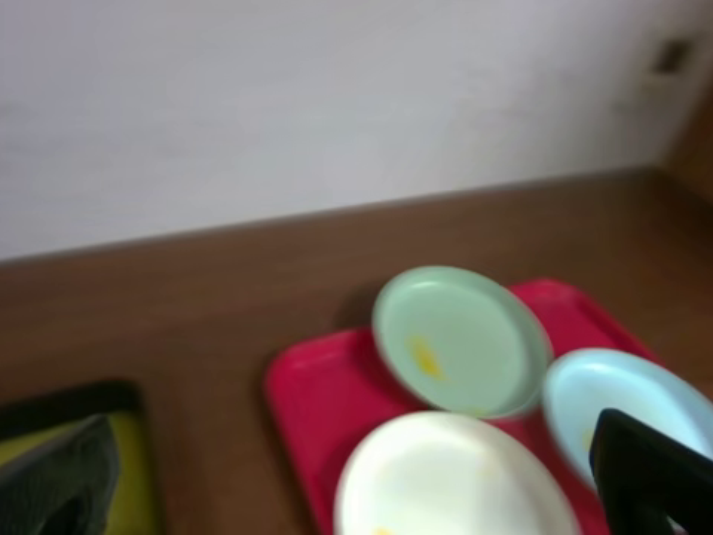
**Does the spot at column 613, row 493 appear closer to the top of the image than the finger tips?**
no

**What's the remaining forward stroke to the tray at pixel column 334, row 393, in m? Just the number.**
0.29

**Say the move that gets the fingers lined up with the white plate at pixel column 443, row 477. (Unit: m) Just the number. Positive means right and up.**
0.07, -0.27

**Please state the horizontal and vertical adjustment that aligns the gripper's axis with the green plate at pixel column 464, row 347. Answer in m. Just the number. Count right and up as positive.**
0.11, -0.23

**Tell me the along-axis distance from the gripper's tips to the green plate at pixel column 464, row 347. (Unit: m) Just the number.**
0.36

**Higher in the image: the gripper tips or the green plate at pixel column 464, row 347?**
the green plate at pixel column 464, row 347

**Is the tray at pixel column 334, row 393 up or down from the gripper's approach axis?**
down

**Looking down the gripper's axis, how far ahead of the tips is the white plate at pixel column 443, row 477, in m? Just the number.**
0.22

